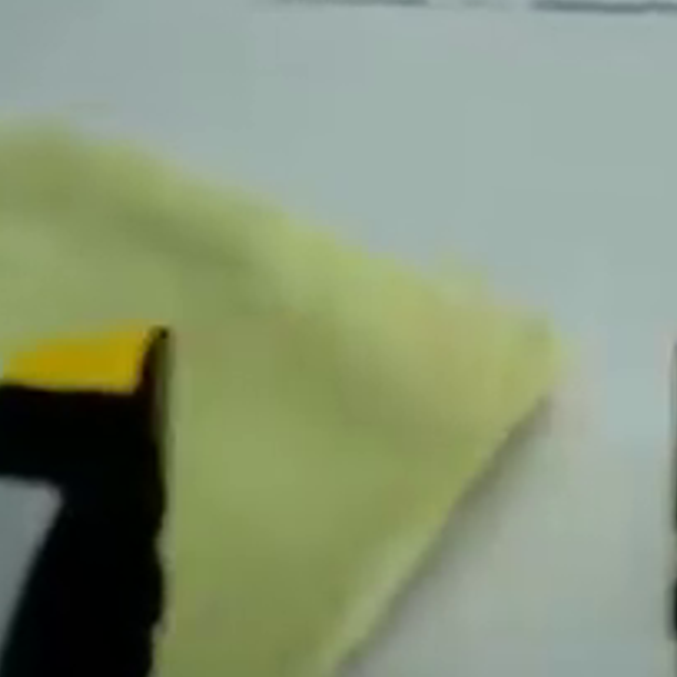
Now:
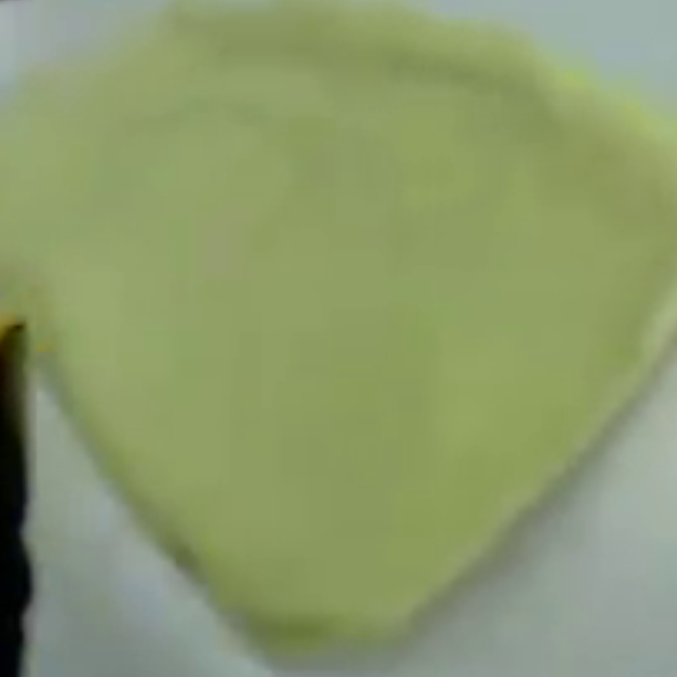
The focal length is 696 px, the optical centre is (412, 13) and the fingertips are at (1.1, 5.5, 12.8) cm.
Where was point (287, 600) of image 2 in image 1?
out of view
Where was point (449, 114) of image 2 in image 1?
[180, 286]
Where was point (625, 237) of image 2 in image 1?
[358, 440]
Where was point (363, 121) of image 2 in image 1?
[104, 294]
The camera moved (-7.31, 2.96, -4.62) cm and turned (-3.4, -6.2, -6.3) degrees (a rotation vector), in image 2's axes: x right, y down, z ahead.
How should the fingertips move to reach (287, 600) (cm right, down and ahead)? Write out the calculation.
Match in image 1: out of view, so can't triangulate
Depth by eye ~ 11.6 cm
Right of the camera ~ -2.9 cm
Down from the camera ~ 13.6 cm
From the fingertips = (right, down, depth) - fingertips = (-2.9, 13.6, 11.6) - (1.1, 5.5, 12.8) = (-4.0, 8.1, -1.2) cm
Between the fingers? no
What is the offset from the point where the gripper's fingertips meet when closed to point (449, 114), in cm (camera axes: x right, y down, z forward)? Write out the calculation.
Match in image 1: (180, 286)
Lens distortion: too large to triangulate
Depth by eye ~ 26.2 cm
Right of the camera = (x - centre x) * depth / focal length = (449 - 412) * 26.2 / 696 = 1.4 cm
Down from the camera = (y - centre y) * depth / focal length = (114 - 13) * 26.2 / 696 = 3.8 cm
From the fingertips = (right, down, depth) - fingertips = (1.4, 3.8, 26.2) - (1.1, 5.5, 12.8) = (0.3, -1.7, 13.4) cm
Between the fingers? no
